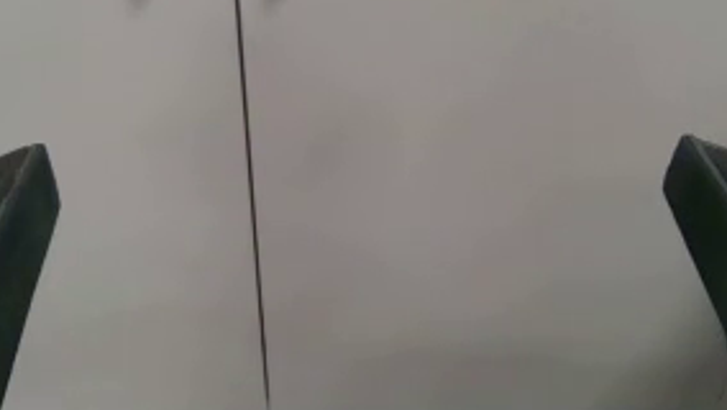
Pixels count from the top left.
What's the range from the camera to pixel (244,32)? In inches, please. About 19.9 inches
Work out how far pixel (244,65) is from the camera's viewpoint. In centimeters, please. About 51.9 centimeters
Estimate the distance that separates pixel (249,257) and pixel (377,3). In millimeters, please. About 225 millimeters
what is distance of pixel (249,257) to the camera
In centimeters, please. About 62.7 centimeters
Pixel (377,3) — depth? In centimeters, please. About 50.0 centimeters
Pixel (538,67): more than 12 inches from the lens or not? Yes
